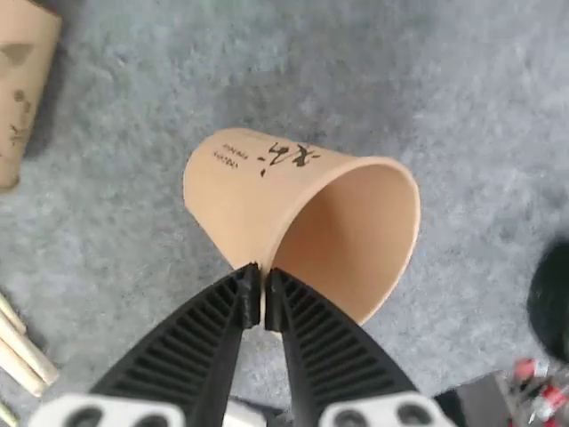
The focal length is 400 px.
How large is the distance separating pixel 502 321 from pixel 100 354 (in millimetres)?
267

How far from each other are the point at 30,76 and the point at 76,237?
0.328 ft

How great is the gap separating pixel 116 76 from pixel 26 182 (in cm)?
8.4

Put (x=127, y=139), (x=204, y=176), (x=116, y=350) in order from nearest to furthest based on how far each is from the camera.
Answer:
(x=204, y=176) → (x=127, y=139) → (x=116, y=350)

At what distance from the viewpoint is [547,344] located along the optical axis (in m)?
0.254

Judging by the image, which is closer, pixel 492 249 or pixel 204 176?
pixel 204 176

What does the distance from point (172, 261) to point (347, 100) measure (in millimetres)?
142

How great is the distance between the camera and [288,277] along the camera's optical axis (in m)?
0.122

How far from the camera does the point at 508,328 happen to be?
26.6cm

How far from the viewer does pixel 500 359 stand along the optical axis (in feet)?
0.899

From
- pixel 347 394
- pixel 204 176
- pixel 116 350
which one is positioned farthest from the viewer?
pixel 116 350

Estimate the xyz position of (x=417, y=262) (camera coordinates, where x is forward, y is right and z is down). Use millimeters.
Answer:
(250, 78, 31)

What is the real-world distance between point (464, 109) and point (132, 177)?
19.1 cm

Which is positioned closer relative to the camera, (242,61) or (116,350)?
(242,61)

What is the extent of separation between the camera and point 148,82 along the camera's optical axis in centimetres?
21.6

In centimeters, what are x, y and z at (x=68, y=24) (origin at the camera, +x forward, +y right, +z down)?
(20.6, -11.6, -9.8)

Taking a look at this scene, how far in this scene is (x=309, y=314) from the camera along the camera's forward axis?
106 millimetres

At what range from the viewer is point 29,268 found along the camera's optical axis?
24.8 centimetres

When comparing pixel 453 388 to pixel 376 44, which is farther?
pixel 453 388

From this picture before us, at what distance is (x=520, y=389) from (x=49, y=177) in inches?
13.29

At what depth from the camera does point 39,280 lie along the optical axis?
251 millimetres

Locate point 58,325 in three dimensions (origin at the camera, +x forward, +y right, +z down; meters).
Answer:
(0.260, -0.152, 0.072)

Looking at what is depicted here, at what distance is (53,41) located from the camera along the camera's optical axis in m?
0.185
